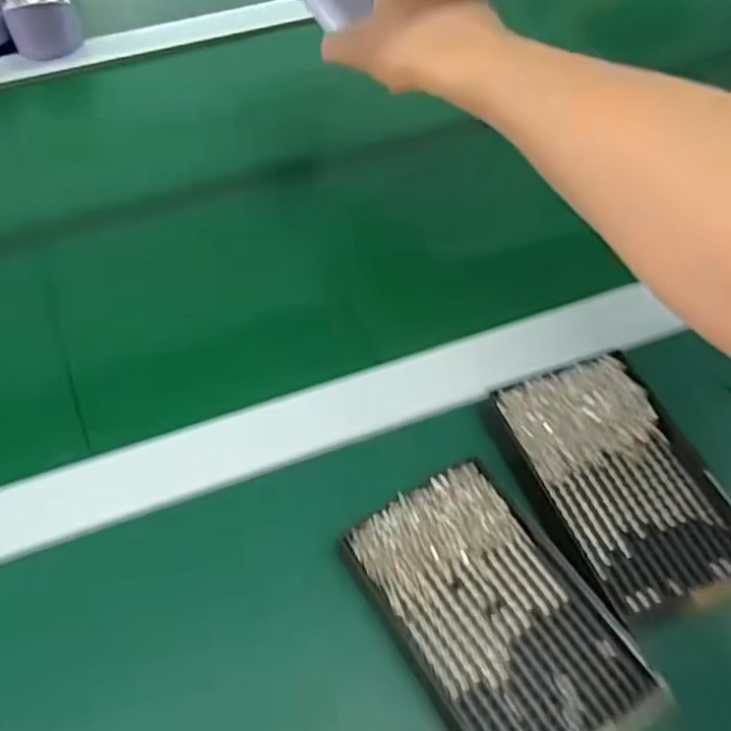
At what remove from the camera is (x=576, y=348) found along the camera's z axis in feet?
1.398

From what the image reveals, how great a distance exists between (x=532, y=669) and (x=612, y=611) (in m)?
0.050

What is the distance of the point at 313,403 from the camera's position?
43.2cm

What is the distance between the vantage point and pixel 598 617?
0.336 metres

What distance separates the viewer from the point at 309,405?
432 mm

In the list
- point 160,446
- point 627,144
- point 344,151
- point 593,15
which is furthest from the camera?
point 593,15

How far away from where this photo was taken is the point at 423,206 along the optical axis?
0.592 metres

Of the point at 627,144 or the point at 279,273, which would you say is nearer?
the point at 627,144

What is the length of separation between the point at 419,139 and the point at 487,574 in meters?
0.380

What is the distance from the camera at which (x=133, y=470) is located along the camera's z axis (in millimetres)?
421

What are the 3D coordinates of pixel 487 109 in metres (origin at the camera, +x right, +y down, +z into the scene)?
(0.066, -0.141, 0.381)

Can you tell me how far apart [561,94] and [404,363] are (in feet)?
0.589

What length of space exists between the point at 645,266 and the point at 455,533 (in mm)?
159

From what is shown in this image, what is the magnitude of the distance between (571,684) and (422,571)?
8.1cm

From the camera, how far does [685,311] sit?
333 millimetres

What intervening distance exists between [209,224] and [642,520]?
1.339 feet

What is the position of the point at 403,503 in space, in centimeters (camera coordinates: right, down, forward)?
(1.9, 7.1, 35.4)

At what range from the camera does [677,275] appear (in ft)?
1.070

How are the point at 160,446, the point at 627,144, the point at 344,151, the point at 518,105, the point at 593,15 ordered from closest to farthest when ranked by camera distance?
the point at 627,144 → the point at 518,105 → the point at 160,446 → the point at 344,151 → the point at 593,15

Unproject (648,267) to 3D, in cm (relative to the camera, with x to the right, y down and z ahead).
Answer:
(13.4, -4.7, 33.8)

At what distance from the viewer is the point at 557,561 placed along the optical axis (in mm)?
352

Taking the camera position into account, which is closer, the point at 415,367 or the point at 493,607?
the point at 493,607
